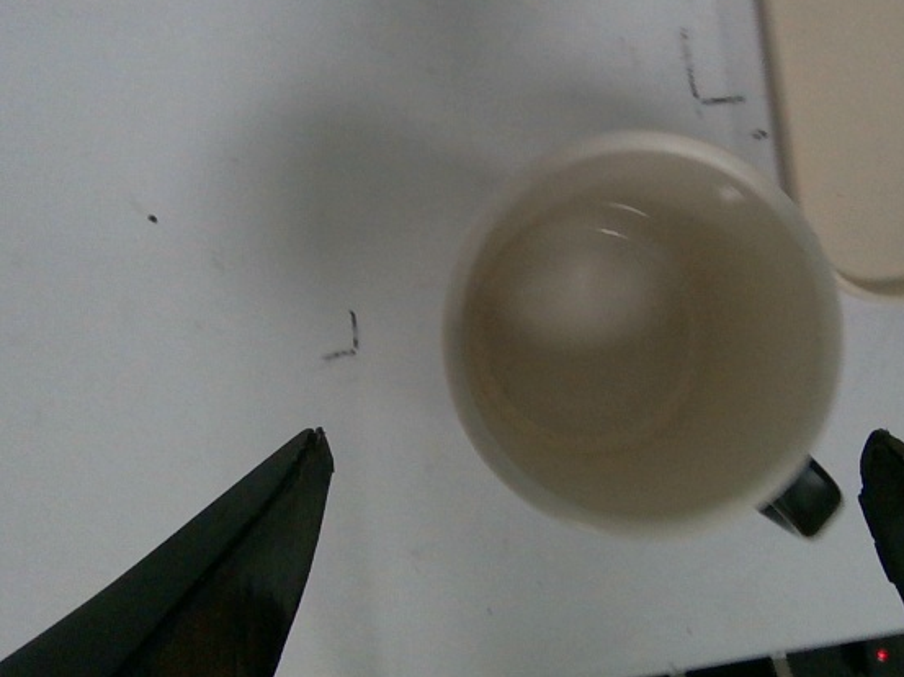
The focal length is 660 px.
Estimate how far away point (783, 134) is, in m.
0.246
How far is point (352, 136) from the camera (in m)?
0.234
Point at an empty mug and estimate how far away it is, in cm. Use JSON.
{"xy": [641, 327], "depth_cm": 23.6}
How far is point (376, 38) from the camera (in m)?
0.238
